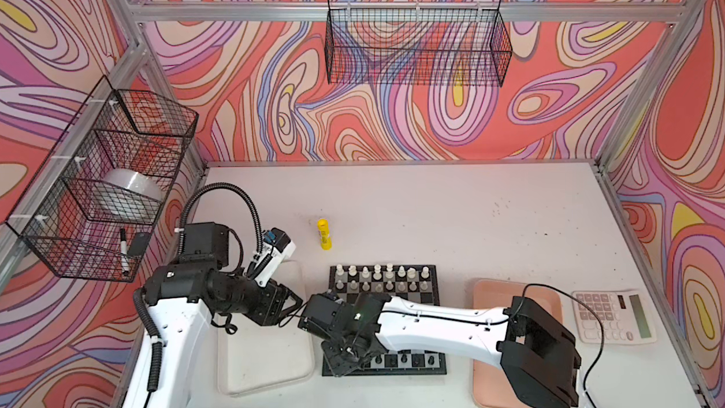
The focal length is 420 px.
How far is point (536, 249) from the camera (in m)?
1.066
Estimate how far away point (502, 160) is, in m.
1.279
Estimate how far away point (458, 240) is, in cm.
107.1
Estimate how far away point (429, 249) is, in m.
1.050
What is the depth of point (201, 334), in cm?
50.5
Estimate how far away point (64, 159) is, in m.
0.711
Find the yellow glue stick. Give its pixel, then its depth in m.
(323, 224), 0.989 m
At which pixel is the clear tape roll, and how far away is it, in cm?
(143, 184), 74.6 cm
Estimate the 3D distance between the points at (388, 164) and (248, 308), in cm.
71.0
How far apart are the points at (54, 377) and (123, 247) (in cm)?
24.6
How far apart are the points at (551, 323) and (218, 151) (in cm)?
103.8
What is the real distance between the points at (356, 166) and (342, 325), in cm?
69.1
